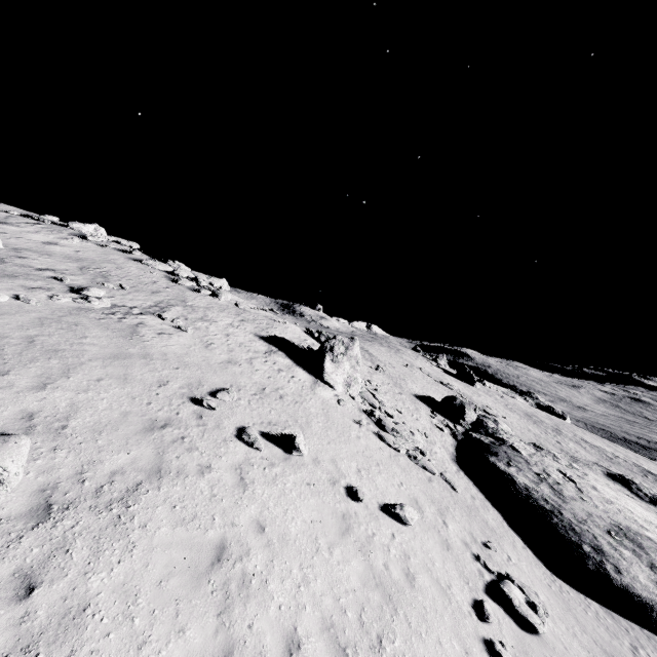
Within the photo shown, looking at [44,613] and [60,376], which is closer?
[44,613]

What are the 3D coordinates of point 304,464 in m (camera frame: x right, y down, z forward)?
(-0.80, 4.53, 10.94)

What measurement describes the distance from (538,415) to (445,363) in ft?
70.4

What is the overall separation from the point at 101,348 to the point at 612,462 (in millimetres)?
52561

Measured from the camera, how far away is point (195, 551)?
251 inches

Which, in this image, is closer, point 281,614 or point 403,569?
point 281,614

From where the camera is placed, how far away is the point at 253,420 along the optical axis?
11875 millimetres

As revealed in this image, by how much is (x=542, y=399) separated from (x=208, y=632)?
90.3 meters

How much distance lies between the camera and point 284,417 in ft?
43.4

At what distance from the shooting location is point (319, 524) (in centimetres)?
871

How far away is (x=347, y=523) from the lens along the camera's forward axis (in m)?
9.31

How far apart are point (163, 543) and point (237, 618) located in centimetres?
191

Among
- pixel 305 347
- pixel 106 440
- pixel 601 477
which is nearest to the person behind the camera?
pixel 106 440

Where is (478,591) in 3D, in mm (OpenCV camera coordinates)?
(4331, 7584, 9461)

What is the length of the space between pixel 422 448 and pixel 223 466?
475 inches

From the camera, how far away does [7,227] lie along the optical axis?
65.2 feet

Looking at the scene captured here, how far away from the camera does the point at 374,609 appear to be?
23.4 ft

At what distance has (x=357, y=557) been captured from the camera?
27.1ft

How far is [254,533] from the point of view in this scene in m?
7.42

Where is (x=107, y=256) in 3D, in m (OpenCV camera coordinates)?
(-14.90, -4.87, 22.12)

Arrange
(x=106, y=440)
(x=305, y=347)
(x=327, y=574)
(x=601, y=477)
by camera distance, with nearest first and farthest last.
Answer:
(x=327, y=574)
(x=106, y=440)
(x=305, y=347)
(x=601, y=477)

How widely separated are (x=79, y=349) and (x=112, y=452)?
5380 mm
